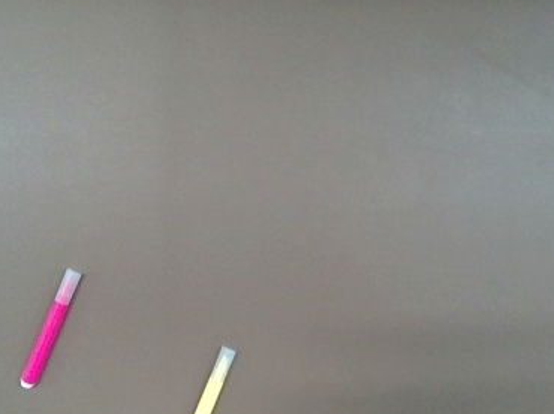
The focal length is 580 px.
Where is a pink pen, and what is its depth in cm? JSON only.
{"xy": [38, 359], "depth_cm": 59.9}
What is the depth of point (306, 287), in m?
0.602
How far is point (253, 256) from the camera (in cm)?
59.8
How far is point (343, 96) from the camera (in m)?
0.581
